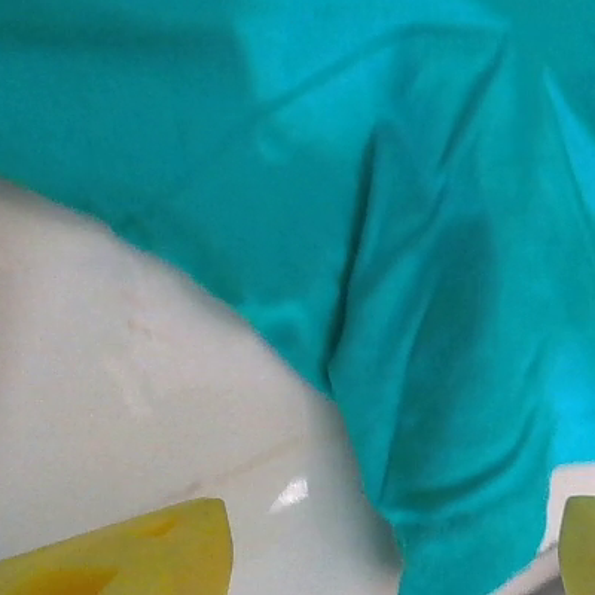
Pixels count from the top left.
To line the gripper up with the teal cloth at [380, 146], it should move 0.1 inches left and 1.8 inches up.
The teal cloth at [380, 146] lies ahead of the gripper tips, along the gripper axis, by 2.8 inches.
